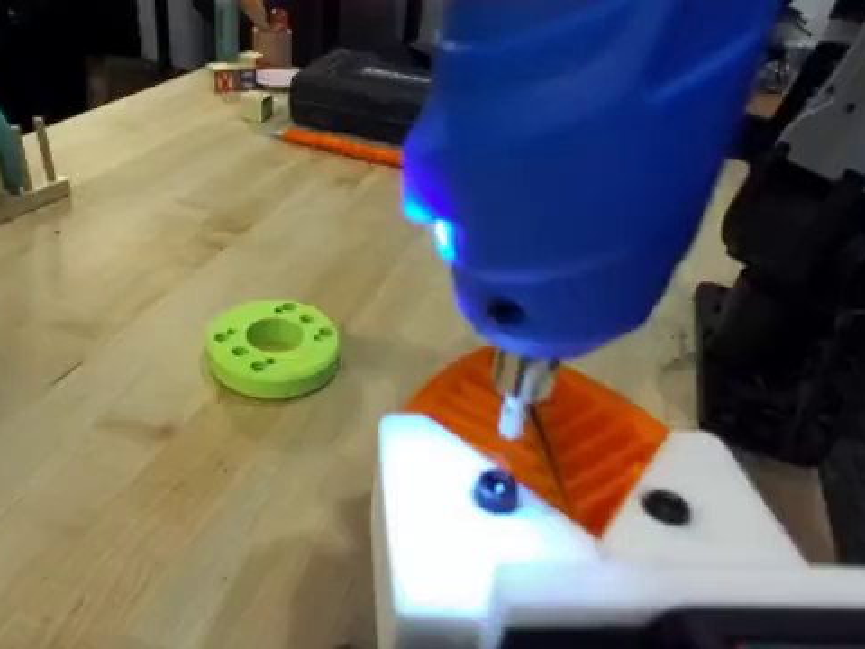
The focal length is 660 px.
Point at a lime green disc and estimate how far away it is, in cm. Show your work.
Location: (271, 339)
Edges: (206, 350), (339, 350)
Apparent size = 339 - 206 = 133 px
True size: about 8.5 cm
Depth = focal length * true size / apparent size = 660 * 8.5 / 133 = 42.2 cm
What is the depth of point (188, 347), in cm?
44.8
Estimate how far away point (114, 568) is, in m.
0.309
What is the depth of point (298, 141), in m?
0.763
